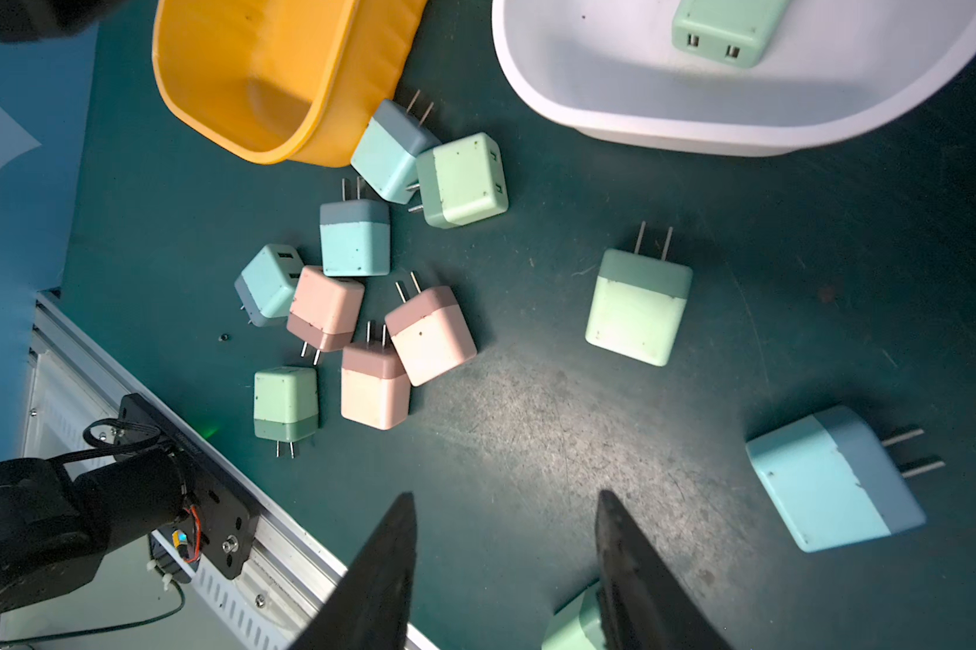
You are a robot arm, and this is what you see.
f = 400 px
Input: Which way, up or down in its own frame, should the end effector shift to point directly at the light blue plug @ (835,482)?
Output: For pointing at the light blue plug @ (835,482), the required vertical shift in the end effector's frame is down.
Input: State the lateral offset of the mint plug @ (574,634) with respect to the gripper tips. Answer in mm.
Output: For the fingers to line up with the mint plug @ (574,634), the hand should shift 35 mm right.
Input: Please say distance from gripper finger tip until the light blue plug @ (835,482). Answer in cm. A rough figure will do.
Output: The light blue plug @ (835,482) lies roughly 15 cm from the fingertips.
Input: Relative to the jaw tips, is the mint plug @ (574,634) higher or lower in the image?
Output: The mint plug @ (574,634) is lower in the image.
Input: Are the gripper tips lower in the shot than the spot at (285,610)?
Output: No.
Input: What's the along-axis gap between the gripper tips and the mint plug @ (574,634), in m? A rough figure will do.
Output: The gripper's remaining advance to be level with the mint plug @ (574,634) is 0.05 m.
